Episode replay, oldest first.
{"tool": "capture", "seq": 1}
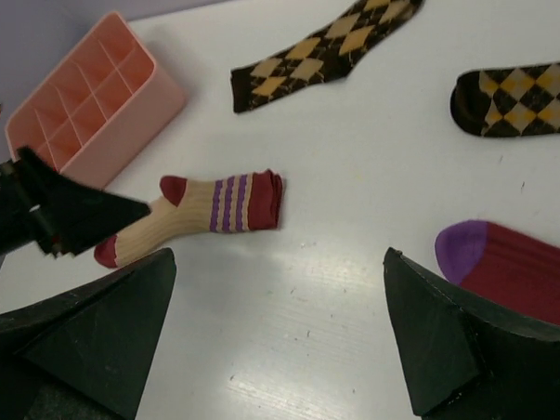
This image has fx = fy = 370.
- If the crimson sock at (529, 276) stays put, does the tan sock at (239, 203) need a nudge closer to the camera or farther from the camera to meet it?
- closer
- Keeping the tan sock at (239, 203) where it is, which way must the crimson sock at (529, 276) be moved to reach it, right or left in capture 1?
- left
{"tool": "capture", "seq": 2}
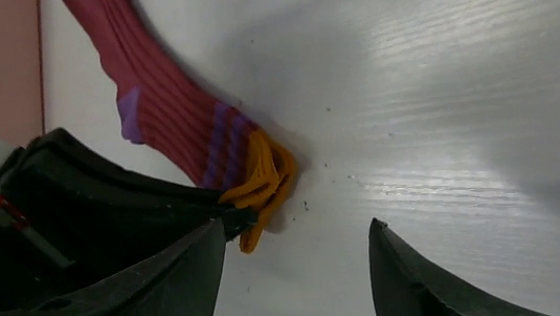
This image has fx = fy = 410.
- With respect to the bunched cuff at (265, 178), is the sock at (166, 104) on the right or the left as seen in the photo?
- left
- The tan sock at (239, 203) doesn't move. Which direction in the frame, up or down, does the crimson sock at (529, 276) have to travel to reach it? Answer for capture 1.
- up
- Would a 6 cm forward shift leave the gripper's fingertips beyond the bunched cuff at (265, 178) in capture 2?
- no
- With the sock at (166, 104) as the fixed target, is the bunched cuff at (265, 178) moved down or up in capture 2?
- up
